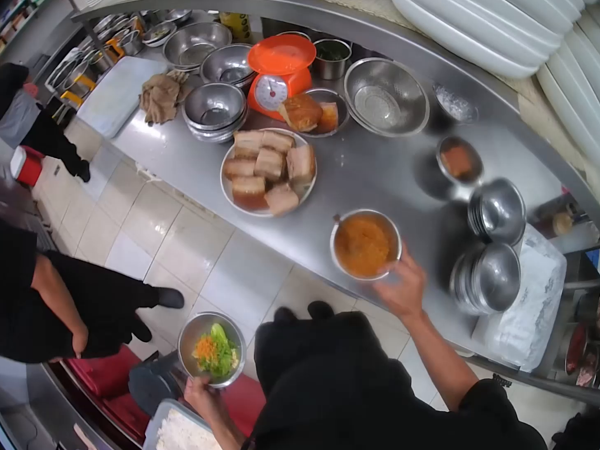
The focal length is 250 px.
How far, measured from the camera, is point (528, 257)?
1.664ft

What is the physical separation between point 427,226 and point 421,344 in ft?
1.052

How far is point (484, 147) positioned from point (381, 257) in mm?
541

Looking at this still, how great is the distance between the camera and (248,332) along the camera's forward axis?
1.286 metres

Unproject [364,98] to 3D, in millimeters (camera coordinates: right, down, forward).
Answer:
(166, -340, 598)

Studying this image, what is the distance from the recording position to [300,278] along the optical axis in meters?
1.242

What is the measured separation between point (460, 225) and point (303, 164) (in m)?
0.461

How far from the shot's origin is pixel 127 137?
0.669 m

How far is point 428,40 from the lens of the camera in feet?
0.716

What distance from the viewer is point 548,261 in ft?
1.573

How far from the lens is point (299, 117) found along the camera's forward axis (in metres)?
0.539

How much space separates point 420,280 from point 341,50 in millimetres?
696

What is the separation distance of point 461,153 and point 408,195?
0.201m

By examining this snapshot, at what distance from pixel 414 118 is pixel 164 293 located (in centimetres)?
147.9

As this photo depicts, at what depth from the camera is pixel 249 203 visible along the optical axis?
523mm

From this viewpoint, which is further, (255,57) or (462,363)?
(255,57)

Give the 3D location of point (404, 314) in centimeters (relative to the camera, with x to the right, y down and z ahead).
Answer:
(16.8, 14.6, 36.9)

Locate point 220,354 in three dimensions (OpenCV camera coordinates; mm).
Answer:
(-168, 262, 450)

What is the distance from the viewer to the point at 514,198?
45.2cm
